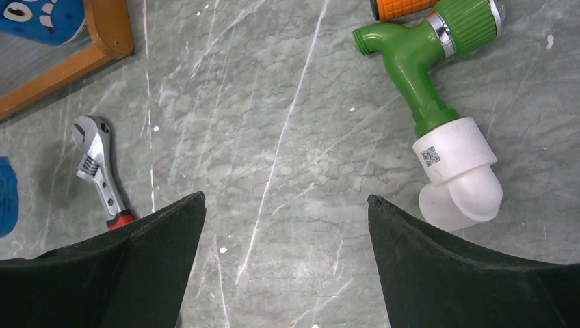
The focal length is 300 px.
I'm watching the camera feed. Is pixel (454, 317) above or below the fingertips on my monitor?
Below
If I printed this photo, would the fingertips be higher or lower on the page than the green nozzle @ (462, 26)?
Lower
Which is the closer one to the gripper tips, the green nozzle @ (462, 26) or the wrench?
The green nozzle
